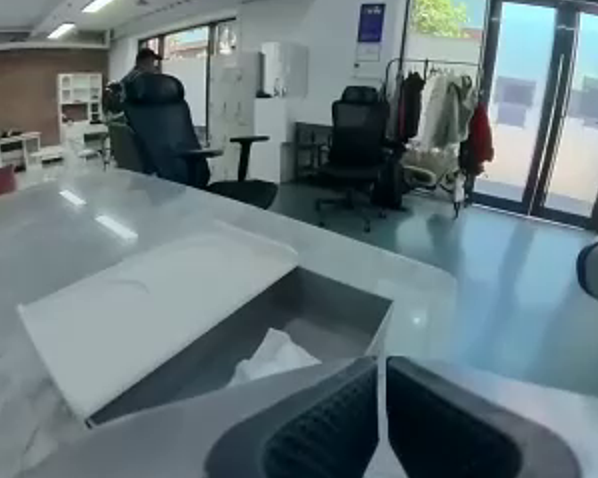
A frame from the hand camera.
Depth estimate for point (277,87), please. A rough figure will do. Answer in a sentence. Point (277,87) lies at roughly 340 cm from the camera.
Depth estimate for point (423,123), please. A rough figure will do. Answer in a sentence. Point (423,123) lies at roughly 282 cm from the camera.
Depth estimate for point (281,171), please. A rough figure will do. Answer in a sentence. Point (281,171) lies at roughly 352 cm from the camera.
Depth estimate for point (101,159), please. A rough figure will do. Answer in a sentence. Point (101,159) lies at roughly 459 cm from the camera.
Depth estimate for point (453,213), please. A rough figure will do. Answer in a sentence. Point (453,213) lies at roughly 281 cm from the camera.
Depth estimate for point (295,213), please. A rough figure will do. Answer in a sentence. Point (295,213) lies at roughly 280 cm from the camera.
